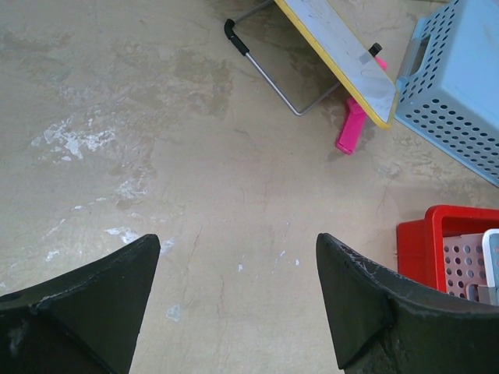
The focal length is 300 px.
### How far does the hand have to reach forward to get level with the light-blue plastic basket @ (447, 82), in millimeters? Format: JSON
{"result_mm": 276}

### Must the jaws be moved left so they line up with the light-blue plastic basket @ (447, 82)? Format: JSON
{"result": false}

